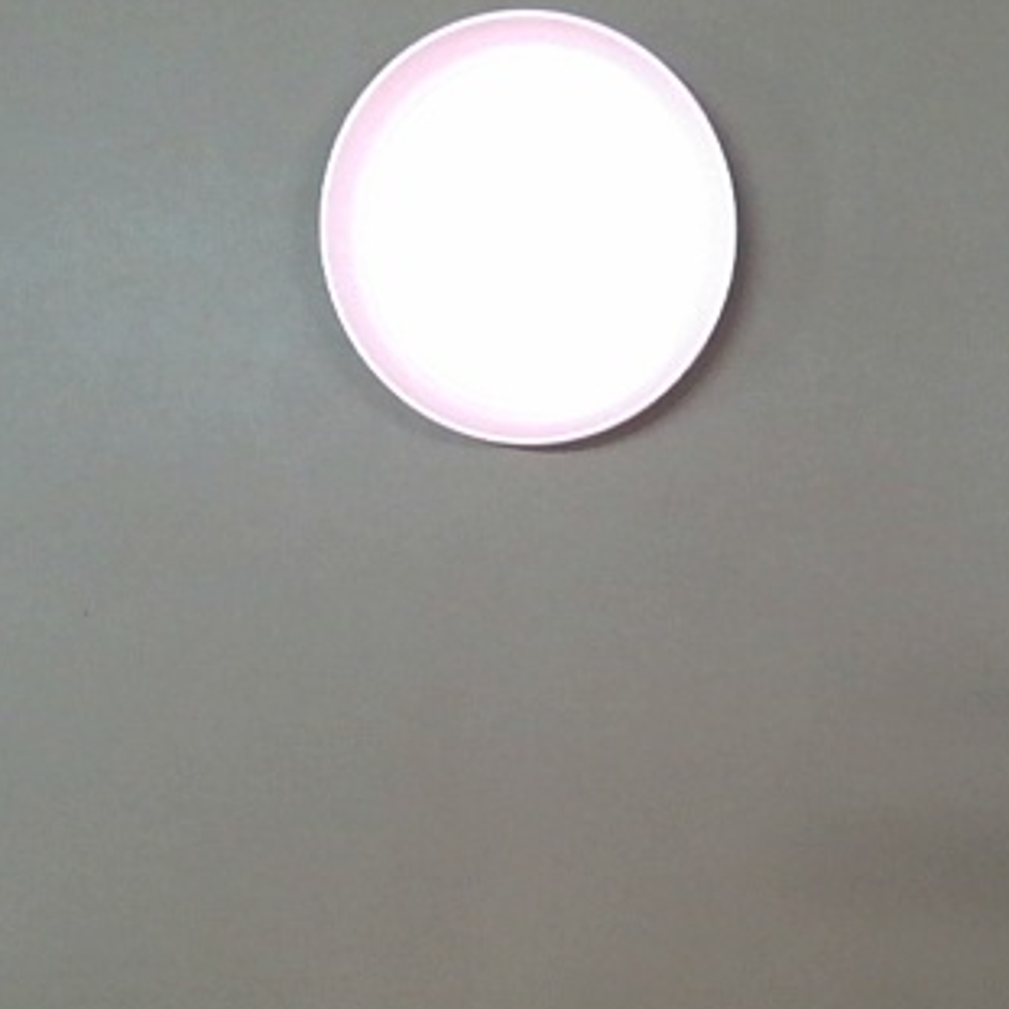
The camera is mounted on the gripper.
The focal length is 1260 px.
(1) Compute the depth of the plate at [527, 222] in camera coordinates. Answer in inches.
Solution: 24.0 inches
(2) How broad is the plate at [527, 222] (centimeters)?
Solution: 19.7 centimeters
